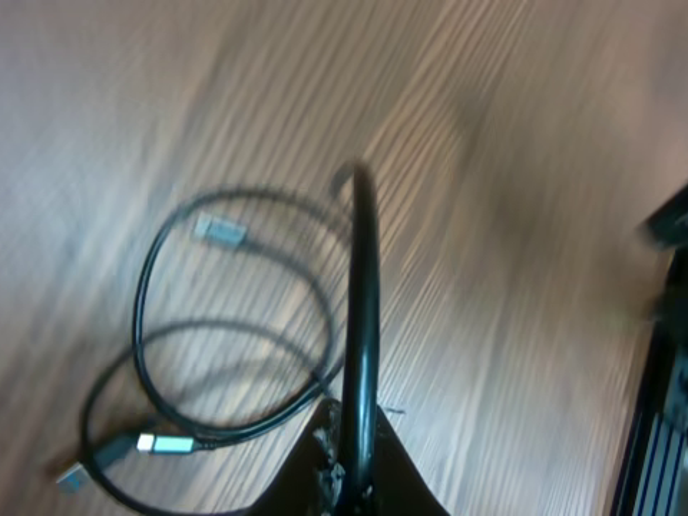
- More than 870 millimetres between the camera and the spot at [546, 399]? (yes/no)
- No
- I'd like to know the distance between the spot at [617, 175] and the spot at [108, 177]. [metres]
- Roughly 0.465 metres
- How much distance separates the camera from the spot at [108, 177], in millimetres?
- Roughly 255 millimetres
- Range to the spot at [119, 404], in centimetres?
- Roughly 24.7 centimetres
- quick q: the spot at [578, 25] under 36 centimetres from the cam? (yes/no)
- No
